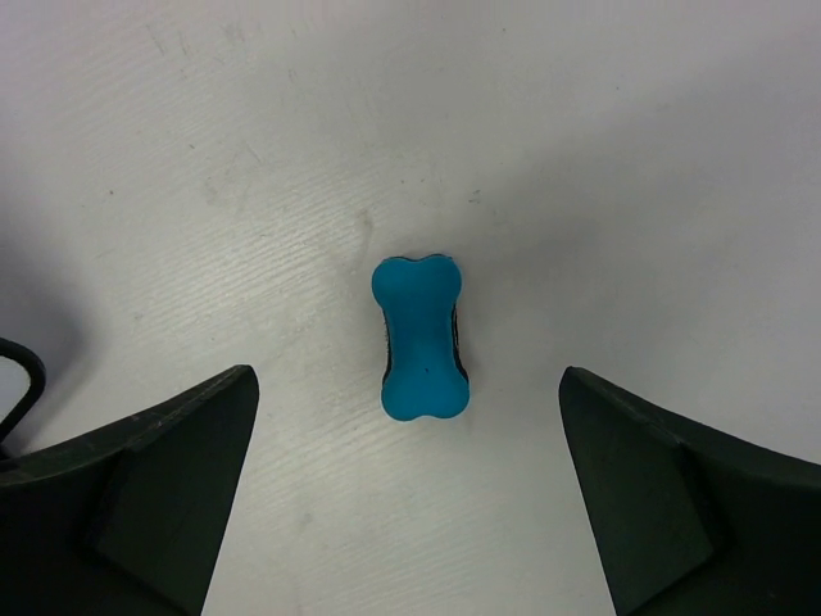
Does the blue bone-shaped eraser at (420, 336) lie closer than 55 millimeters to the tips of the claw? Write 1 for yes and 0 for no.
0
